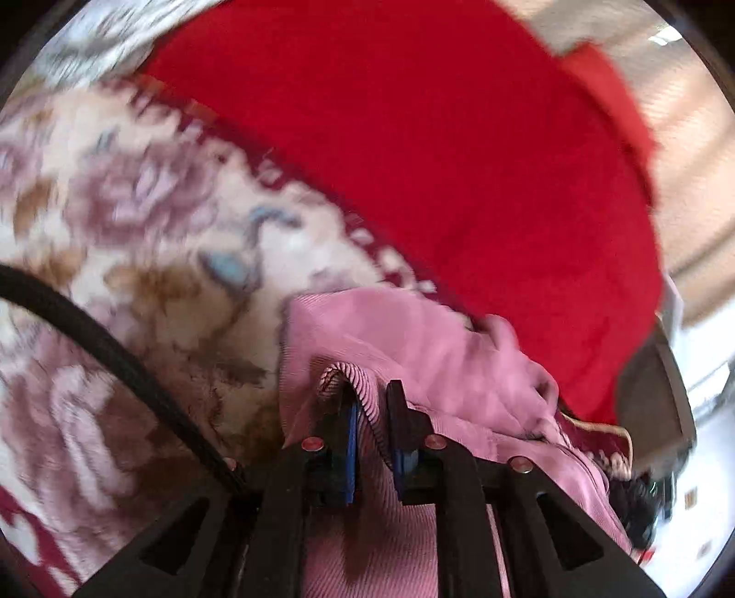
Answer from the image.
Operator: how far away is the spot at pixel column 550, row 189 from the camera in this shot
Round it. Answer in a sentence.
Robot: The distance from the camera to the spot at pixel column 550, row 189 comes out to 33 cm.
Operator: Where in the image can you see the pink ribbed garment? If it isn't there, say "None".
Robot: column 413, row 349
Operator: camera to the large red cloth at column 437, row 152 distance pls
Round it. Answer in a sentence. If it isn't there, say "None".
Robot: The camera sees the large red cloth at column 437, row 152 at a depth of 30 cm.
Operator: Judging from the image, how far is the spot at pixel column 429, row 89 from the spot at pixel column 392, row 275? Round it. Answer in a sentence.
Robot: The straight-line distance between the spot at pixel column 429, row 89 and the spot at pixel column 392, row 275 is 26 cm.
